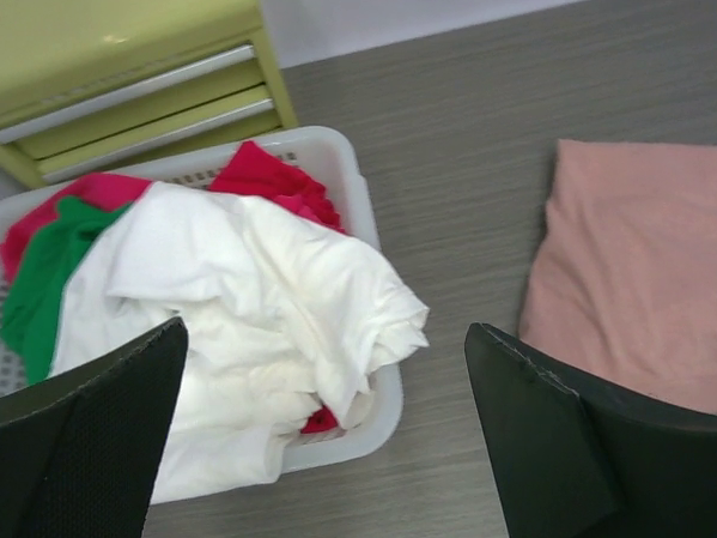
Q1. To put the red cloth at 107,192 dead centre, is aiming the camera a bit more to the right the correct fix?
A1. No.

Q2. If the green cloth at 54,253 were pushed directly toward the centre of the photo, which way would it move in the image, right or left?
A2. Right.

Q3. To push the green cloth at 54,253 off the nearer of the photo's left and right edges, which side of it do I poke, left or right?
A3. Right.

